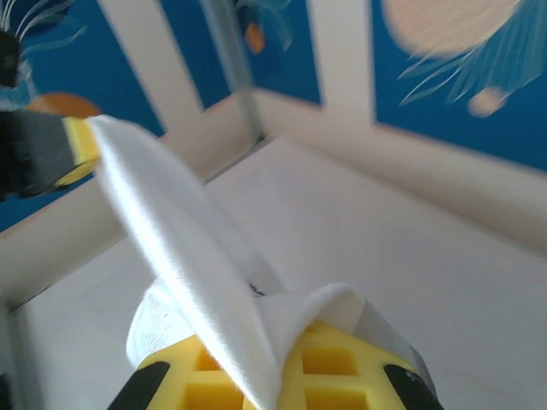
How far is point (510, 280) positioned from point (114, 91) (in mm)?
786

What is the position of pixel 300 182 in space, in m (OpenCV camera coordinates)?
(0.064, -0.051, 0.753)

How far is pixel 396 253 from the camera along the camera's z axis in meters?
0.56

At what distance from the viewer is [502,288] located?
0.48m

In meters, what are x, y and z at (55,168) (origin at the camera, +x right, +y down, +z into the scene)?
(-0.157, -0.027, 0.243)

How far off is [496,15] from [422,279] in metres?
0.36

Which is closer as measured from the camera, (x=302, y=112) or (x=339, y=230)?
(x=339, y=230)

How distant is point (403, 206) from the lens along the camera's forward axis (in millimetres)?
630

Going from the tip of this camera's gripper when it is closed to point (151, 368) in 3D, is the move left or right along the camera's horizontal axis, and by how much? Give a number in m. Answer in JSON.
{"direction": "left", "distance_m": 0.023}

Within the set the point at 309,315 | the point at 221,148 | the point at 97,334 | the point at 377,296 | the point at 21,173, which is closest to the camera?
the point at 309,315

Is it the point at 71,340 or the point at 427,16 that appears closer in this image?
the point at 427,16

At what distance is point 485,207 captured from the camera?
0.55 meters

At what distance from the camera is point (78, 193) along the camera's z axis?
727 mm

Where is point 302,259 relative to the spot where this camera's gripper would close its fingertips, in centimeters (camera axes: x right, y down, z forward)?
(5.3, 6.3, 50.6)

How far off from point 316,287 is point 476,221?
29.9 cm

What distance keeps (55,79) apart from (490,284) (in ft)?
2.67

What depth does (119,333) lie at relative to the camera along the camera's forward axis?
57.8 cm

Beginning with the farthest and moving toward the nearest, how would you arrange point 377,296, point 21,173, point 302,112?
point 302,112 → point 377,296 → point 21,173

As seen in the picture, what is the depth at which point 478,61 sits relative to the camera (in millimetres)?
427

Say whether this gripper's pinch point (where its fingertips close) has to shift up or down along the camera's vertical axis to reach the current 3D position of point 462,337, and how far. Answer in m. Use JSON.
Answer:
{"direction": "down", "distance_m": 0.144}

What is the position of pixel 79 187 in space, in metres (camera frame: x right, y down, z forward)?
(-0.418, -0.038, 0.723)

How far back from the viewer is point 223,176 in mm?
841

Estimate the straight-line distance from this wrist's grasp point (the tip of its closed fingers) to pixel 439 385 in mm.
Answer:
423

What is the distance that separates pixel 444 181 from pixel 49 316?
0.78 metres

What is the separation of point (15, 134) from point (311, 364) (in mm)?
267

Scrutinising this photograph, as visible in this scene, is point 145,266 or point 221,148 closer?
point 145,266

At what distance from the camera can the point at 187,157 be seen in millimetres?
870
